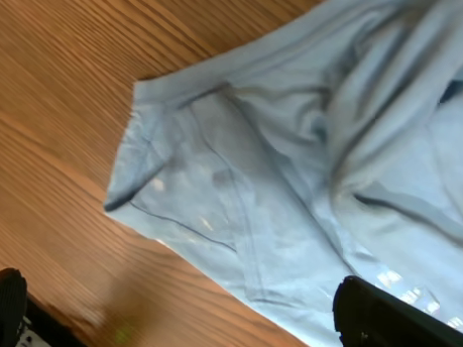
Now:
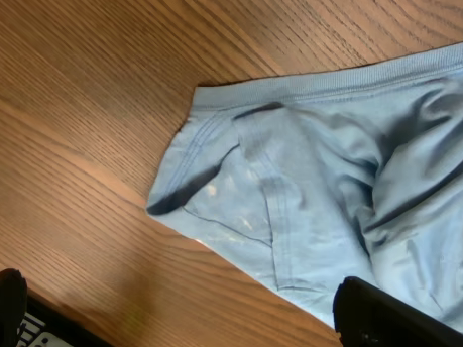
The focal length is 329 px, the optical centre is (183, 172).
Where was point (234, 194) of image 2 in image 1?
[188, 190]
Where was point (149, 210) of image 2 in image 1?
[106, 207]
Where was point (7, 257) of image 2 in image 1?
[1, 253]
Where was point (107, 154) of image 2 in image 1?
[73, 150]
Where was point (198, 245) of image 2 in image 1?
[162, 247]
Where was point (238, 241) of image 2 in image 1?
[200, 243]
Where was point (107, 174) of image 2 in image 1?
[74, 170]
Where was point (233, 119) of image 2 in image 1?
[177, 109]
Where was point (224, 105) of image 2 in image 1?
[169, 96]
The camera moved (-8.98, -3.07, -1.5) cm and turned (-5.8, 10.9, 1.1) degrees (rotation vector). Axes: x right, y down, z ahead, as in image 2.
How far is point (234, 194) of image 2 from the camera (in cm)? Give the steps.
In image 1: (188, 190)
Lens distortion: small
Without the rotation = (188, 190) rotated by (5.8, -10.9, -1.1) degrees = (125, 157)
Shift in x = 125 - 234 = -109 px
Pixels from centre = 125 - 183 = -58 px
Depth = (focal length * move right - pixels from centre * move ahead) / shift = (329 * (-8.98) - (-58) * (-1.5)) / (-109) = (-2954.42 - 87) / (-109) = -3041.42 / (-109) = 27.9 cm
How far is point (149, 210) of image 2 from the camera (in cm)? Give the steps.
In image 1: (106, 207)
Lens distortion: small
Without the rotation = (106, 207) rotated by (5.8, -10.9, -1.1) degrees = (37, 177)
Shift in x = 37 - 149 = -112 px
Pixels from centre = 37 - 183 = -146 px
Depth = (focal length * move right - pixels from centre * move ahead) / shift = (329 * (-8.98) - (-146) * (-1.5)) / (-112) = (-2954.42 - 219) / (-112) = -3173.42 / (-112) = 28.3 cm
